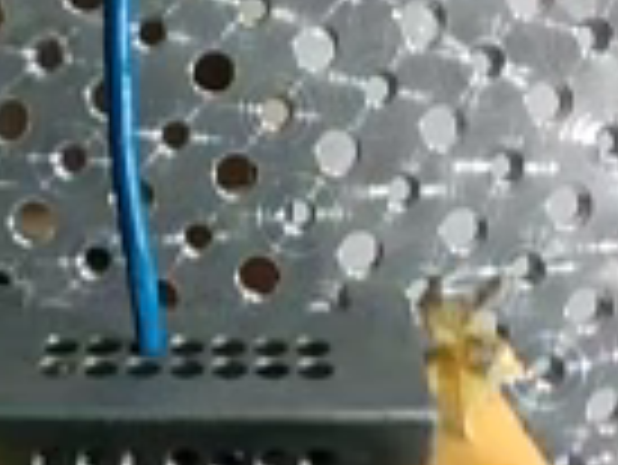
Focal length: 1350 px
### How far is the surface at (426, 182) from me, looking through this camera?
It's 0.260 metres away.

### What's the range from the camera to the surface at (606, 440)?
Around 0.267 metres.

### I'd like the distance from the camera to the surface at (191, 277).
Roughly 0.258 metres.

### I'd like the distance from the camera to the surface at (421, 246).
Its depth is about 0.261 metres.

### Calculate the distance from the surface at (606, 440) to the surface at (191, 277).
Looks like 0.086 metres.

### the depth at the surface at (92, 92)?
0.255 metres.

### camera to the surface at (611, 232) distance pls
I'd estimate 0.264 metres.

